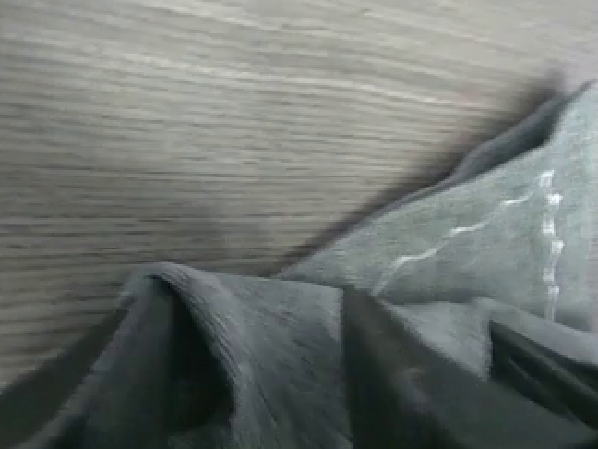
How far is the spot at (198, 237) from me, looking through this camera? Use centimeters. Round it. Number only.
16
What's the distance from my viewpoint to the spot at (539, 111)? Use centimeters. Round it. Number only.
22
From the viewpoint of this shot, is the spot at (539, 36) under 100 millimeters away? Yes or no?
No
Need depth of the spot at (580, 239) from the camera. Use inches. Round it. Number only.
10
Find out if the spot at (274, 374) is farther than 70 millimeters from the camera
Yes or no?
Yes
